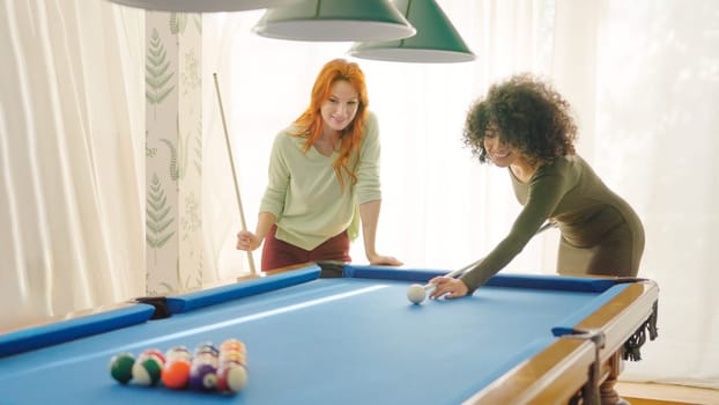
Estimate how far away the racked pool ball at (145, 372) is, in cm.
135.4
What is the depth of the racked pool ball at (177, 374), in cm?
134.1
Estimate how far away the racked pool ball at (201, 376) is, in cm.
131.8
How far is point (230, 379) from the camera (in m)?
1.311
